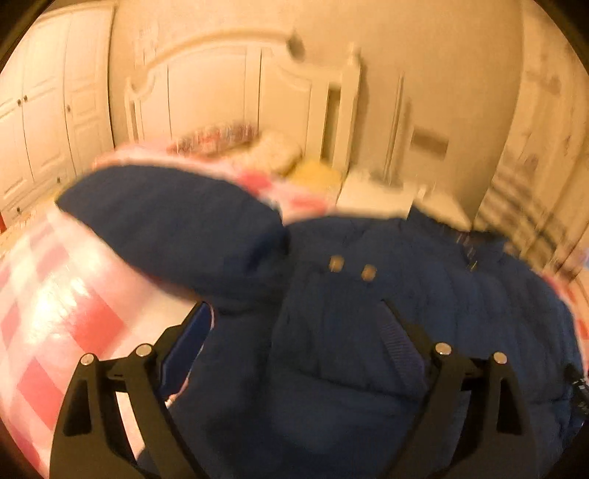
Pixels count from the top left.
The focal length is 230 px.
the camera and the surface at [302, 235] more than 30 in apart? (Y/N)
N

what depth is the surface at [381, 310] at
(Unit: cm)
The camera is 10.5 cm from the surface at [381, 310].

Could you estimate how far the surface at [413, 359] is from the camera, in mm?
69 mm.

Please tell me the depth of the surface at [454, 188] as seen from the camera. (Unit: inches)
About 33.9 in.

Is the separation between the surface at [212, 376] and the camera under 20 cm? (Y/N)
Y

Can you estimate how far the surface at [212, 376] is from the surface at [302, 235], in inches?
approx 7.4 in

